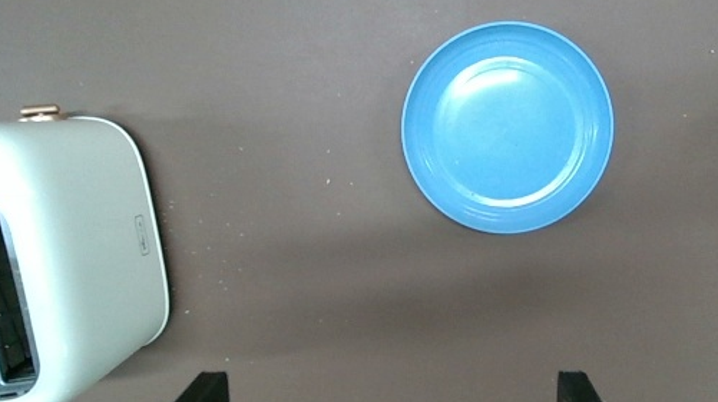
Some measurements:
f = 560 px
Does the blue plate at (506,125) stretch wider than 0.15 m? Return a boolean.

true

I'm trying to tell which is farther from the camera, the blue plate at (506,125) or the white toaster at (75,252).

The blue plate is more distant.

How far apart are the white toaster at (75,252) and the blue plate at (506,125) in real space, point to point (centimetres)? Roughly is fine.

Straight line: 38 cm.

